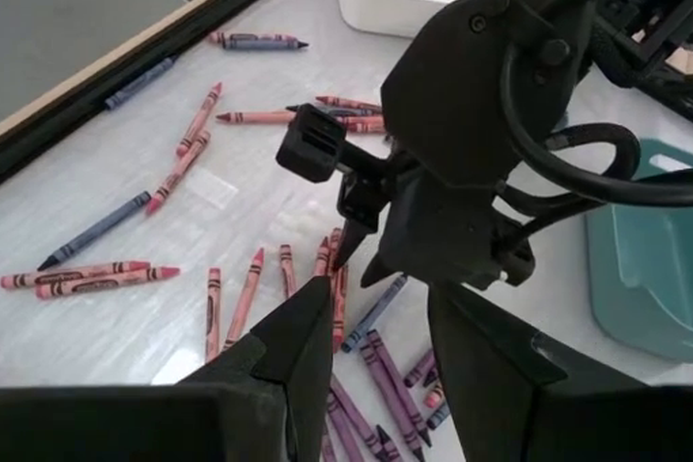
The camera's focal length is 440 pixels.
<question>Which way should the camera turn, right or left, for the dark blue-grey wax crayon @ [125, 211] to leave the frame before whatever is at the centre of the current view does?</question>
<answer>Right</answer>
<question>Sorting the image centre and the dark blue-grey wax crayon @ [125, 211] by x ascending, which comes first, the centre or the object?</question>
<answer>The object</answer>
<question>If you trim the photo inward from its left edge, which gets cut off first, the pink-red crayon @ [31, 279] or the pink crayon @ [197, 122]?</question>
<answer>The pink-red crayon</answer>
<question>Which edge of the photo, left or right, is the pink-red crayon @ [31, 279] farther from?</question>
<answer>Right</answer>
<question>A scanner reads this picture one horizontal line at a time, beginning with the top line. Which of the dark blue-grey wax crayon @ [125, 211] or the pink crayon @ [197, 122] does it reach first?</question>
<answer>The pink crayon</answer>
